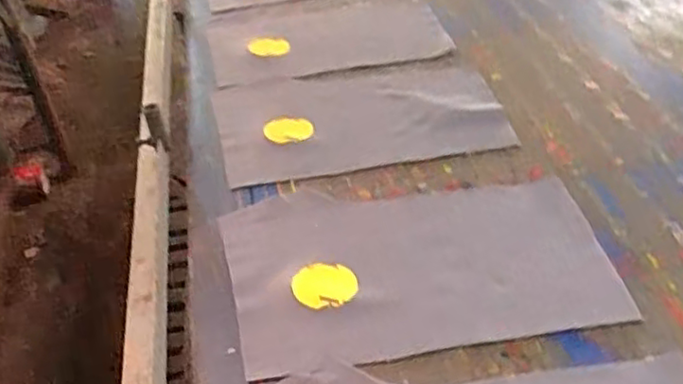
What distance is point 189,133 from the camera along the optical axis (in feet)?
2.852

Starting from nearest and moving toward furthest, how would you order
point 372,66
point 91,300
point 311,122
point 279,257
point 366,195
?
point 279,257
point 366,195
point 311,122
point 372,66
point 91,300

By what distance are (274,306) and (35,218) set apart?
168.0 cm

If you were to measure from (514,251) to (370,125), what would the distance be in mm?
274

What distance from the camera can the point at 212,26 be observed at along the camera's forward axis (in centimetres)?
106.7

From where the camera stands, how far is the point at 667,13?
3.358 feet

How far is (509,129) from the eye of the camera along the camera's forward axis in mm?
812

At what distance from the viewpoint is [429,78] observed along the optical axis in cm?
91.6

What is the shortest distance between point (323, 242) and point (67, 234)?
63.24 inches

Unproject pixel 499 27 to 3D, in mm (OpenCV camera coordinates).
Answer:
(240, -249, 1026)

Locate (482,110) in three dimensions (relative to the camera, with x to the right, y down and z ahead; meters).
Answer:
(0.176, -0.102, 0.838)

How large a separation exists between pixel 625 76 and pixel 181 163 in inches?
23.26

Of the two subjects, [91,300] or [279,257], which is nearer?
[279,257]

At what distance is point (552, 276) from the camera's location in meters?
0.619

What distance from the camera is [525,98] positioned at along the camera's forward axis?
33.99 inches

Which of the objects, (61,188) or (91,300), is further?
(61,188)

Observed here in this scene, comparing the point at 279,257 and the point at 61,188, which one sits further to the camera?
the point at 61,188

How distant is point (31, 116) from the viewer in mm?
2453

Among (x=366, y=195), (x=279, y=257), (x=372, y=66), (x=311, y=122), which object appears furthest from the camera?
(x=372, y=66)

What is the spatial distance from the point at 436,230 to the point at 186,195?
0.290 m

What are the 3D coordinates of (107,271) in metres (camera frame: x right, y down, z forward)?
(-0.716, 0.244, 1.988)

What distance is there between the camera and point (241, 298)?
631mm

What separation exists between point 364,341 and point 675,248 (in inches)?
12.59
